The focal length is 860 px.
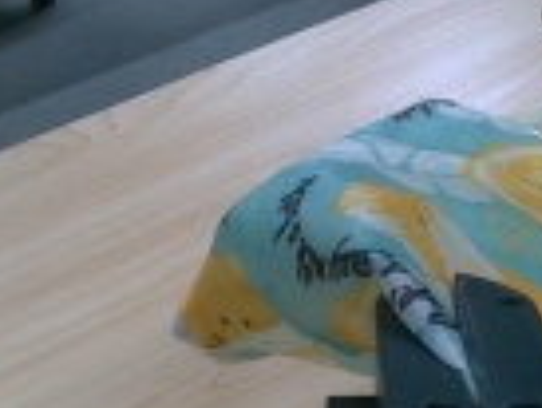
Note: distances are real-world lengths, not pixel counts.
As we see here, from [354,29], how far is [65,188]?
173 mm

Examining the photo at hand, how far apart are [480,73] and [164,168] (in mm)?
157

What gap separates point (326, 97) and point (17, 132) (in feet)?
3.950

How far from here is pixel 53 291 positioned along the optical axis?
1.151ft

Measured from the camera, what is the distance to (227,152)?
0.401 meters

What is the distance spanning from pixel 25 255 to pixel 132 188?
0.055 metres

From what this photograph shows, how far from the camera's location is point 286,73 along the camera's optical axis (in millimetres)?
443

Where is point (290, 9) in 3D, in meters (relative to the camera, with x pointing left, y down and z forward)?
(-0.043, -0.366, 1.699)

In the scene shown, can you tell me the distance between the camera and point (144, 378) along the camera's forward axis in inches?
12.12

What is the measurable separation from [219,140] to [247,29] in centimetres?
129.7

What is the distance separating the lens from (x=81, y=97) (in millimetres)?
1588

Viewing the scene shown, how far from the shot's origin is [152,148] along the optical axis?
41.2 cm

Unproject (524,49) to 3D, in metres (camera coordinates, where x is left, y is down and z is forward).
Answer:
(-0.126, -0.076, 0.426)

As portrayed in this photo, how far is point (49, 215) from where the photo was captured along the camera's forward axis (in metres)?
0.387

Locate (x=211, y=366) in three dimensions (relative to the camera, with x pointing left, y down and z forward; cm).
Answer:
(2.1, 5.8, 30.6)

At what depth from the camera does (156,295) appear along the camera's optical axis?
0.339 m

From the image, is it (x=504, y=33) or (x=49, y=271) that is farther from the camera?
(x=504, y=33)

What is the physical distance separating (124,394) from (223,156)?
0.438ft

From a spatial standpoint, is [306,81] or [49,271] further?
[306,81]

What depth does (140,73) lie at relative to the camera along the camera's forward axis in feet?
5.283
